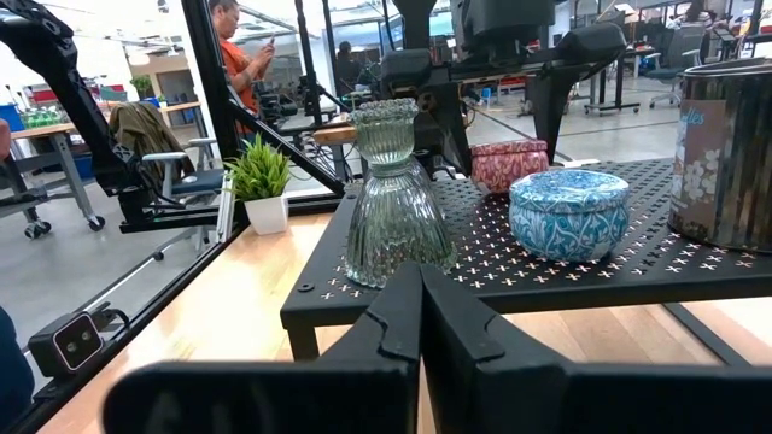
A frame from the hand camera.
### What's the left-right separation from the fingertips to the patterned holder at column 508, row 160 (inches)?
Right: 3.6 inches

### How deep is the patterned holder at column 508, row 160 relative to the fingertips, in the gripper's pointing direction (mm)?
225 millimetres

